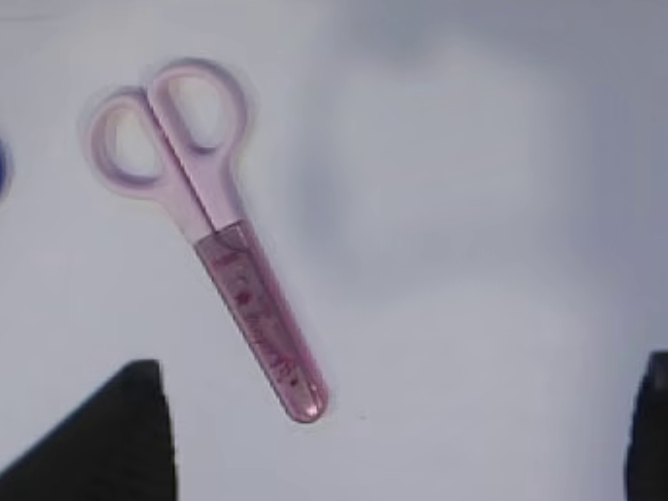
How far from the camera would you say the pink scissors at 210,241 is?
~31.1 centimeters
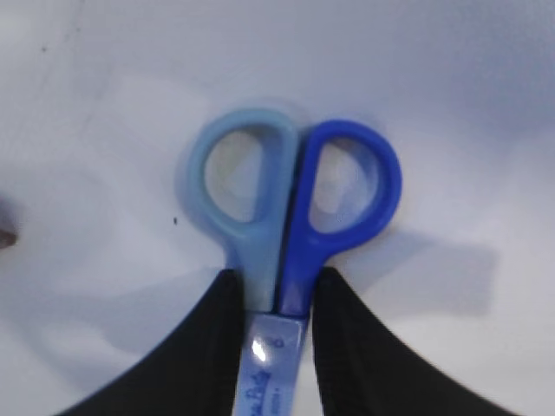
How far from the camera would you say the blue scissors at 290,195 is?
~11.0 centimeters
